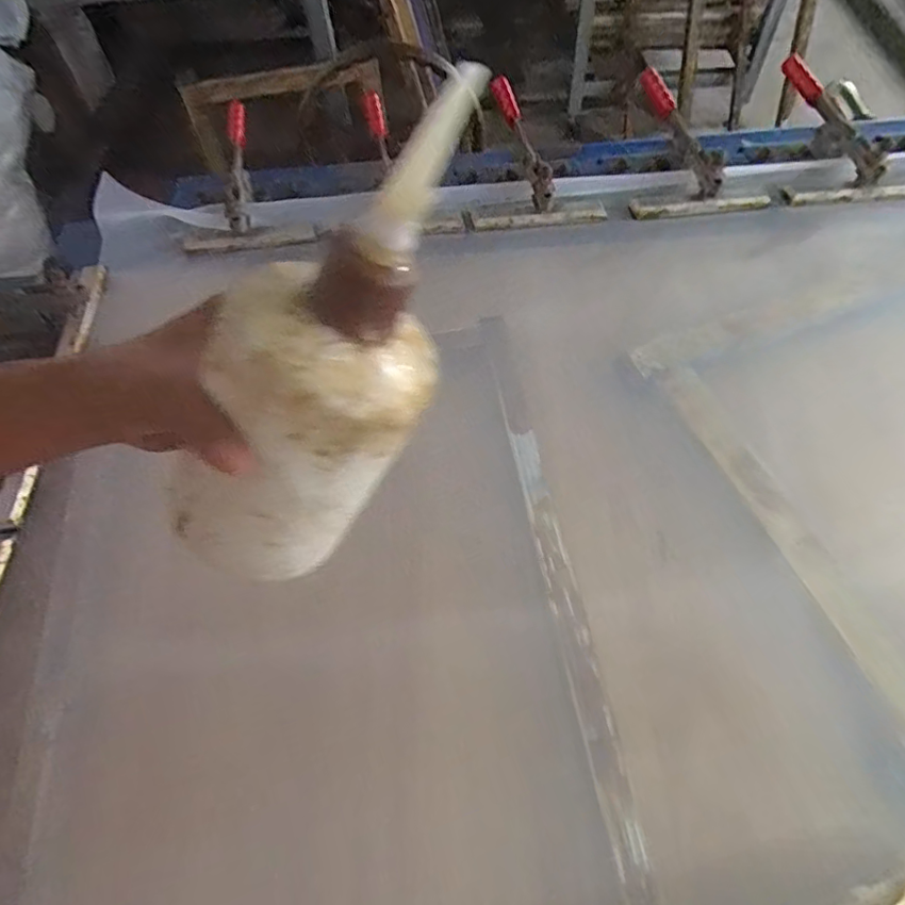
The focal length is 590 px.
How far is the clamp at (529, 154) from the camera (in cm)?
70.5
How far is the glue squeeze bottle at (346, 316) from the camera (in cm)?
26.2
